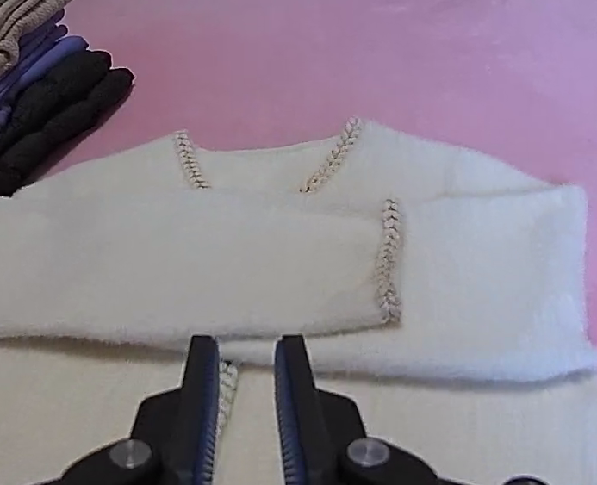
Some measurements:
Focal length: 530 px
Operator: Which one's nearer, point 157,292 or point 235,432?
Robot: point 235,432
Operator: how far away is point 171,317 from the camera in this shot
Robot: approximately 36.0 centimetres
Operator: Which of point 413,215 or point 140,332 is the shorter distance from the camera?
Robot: point 140,332
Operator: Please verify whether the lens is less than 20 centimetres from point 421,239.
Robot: no
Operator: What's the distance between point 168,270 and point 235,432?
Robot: approximately 14.1 centimetres
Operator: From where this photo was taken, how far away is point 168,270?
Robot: approximately 39.3 centimetres
